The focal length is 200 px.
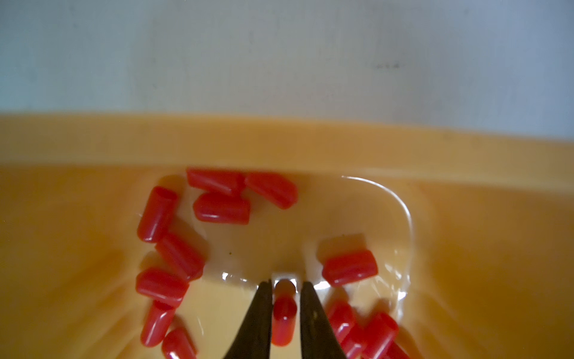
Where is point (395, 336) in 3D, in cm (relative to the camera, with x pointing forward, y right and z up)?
(10.1, 5.5, -7.4)

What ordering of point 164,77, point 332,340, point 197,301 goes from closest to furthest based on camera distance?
point 332,340 → point 164,77 → point 197,301

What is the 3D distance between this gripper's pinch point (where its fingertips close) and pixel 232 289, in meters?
0.029

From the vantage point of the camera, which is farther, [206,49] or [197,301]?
[197,301]

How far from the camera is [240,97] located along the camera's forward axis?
85 millimetres

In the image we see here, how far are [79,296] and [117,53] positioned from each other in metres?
0.091

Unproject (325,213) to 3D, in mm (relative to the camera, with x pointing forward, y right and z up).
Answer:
(92, 18, -15)

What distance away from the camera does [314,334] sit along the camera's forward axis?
64mm

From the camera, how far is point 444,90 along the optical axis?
83 mm

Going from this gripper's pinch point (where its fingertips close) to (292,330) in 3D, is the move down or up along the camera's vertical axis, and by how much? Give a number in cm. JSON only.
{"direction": "down", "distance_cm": 2.0}

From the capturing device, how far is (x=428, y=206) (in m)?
0.090

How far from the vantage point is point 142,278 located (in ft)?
0.313

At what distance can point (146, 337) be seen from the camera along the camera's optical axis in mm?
101

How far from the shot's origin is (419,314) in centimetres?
10.0

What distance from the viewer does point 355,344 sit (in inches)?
3.88

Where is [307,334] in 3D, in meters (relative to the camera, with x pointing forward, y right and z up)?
(0.067, 0.007, -0.049)

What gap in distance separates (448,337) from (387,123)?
9.1 centimetres

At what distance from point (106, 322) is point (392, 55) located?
16.3cm

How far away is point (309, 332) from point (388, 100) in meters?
0.088

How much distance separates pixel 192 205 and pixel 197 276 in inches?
1.27

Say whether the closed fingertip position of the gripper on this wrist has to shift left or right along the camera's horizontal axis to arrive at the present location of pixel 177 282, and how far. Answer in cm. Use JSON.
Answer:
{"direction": "left", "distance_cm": 5.3}

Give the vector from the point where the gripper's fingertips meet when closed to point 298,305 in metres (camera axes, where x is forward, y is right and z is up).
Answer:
(0.006, 0.006, -0.010)

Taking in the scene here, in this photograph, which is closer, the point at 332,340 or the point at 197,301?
the point at 332,340

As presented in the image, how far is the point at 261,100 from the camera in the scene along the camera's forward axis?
8.5 centimetres

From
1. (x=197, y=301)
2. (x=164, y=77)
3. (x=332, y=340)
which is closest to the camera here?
(x=332, y=340)

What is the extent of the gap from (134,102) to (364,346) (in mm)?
151
